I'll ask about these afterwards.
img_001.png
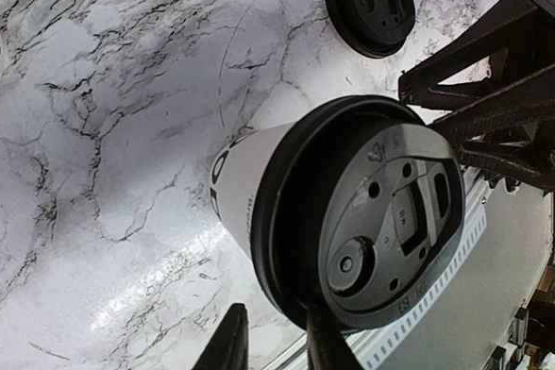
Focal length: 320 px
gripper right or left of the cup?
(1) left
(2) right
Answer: 1
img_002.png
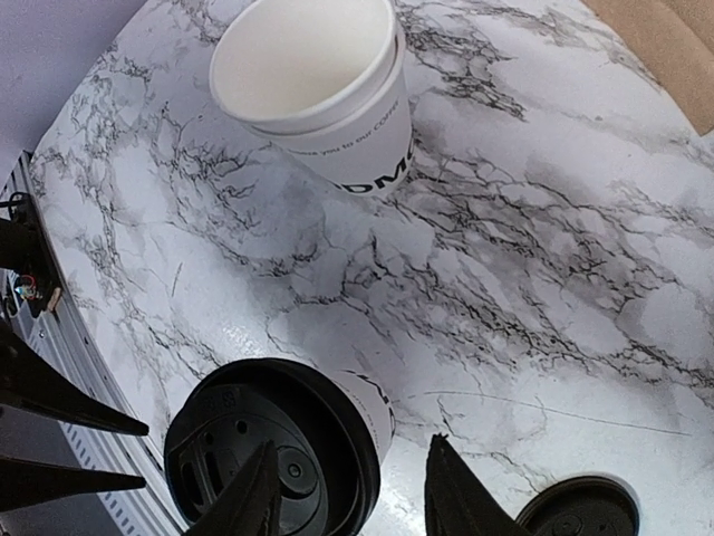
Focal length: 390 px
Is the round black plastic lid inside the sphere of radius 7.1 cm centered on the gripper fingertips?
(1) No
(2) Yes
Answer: 1
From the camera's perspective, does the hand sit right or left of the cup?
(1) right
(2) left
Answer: 1
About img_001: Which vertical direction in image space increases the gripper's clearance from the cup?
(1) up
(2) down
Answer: 2
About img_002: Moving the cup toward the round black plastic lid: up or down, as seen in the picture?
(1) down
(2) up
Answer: 1
